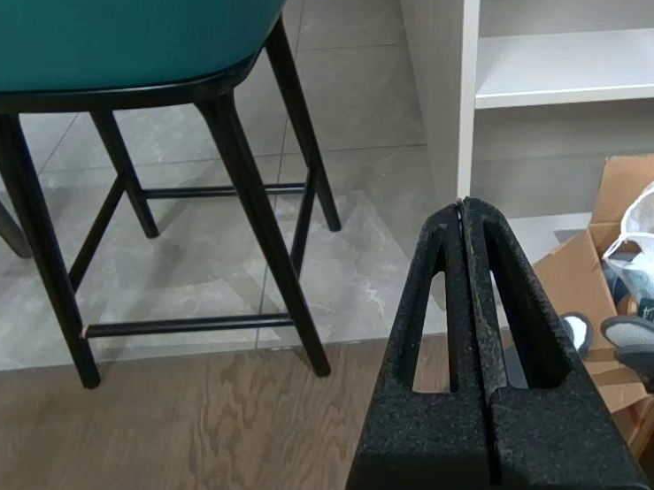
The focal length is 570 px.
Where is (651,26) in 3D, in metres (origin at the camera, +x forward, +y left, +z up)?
(0.798, -0.496, 0.338)

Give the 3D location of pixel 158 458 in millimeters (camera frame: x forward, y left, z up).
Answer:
(928, 256, -332)

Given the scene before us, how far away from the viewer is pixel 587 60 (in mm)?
739

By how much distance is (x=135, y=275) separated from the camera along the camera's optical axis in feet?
4.05

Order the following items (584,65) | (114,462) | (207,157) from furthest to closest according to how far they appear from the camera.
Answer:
(207,157) > (114,462) > (584,65)

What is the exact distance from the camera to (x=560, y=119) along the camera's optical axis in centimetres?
112.5

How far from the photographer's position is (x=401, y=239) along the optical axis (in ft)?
3.96

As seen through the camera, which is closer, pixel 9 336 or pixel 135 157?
pixel 9 336

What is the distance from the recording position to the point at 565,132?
1.14 m

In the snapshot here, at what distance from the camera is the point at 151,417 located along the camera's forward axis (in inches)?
38.72

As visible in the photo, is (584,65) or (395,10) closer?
(584,65)

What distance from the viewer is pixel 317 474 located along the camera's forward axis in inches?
33.88

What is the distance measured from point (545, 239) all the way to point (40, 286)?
100.2 centimetres

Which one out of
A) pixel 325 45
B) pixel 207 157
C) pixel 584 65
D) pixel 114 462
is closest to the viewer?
pixel 584 65

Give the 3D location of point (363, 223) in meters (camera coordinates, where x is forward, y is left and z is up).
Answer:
(1.261, -0.084, 0.047)

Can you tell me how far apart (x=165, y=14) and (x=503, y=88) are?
40.7cm

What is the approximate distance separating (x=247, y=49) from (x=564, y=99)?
1.304 ft

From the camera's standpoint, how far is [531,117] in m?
1.12

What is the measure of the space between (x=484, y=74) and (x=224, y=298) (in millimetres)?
671

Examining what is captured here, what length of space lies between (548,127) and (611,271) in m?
0.47

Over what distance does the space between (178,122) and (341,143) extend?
48.2cm

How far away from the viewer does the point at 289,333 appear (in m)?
1.07

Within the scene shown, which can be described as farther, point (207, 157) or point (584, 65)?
point (207, 157)
